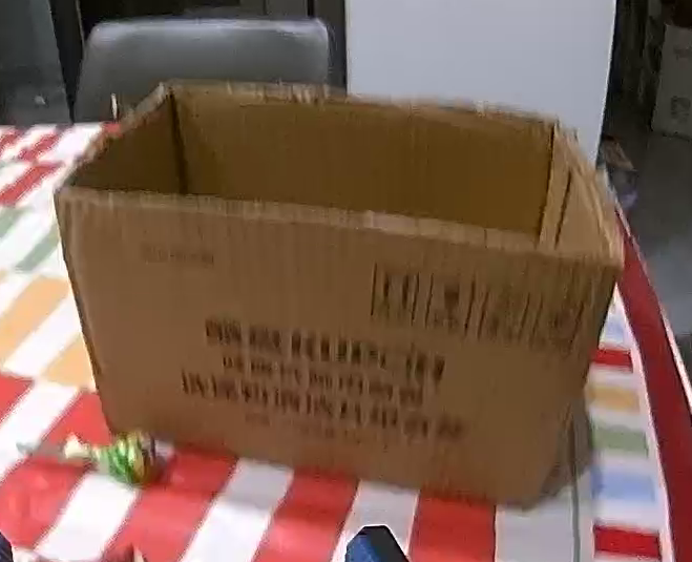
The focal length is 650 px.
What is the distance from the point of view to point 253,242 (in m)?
0.240

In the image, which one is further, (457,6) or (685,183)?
(685,183)

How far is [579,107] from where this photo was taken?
4.479ft

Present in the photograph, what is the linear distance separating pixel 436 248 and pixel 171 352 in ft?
0.426

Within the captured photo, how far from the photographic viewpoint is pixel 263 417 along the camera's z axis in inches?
11.67

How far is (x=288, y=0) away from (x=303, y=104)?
1277 mm

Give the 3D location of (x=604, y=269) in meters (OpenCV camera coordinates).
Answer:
(0.094, -0.006, 0.221)

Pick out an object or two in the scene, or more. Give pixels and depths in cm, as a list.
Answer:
- open cardboard box (338,312): 25.2 cm
- green wrapped candy (128,456): 29.2 cm

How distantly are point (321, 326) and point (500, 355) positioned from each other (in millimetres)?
72

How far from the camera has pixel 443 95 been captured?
1413mm

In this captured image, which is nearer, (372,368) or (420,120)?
(372,368)

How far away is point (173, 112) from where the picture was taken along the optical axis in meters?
0.365

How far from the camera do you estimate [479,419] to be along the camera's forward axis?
0.889 feet

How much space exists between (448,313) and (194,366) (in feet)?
0.386

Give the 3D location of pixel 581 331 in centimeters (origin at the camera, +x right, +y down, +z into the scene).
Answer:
(9.1, 1.6, 23.6)

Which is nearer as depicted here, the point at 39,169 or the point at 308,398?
the point at 308,398

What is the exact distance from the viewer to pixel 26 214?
549 millimetres

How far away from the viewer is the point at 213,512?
0.958ft
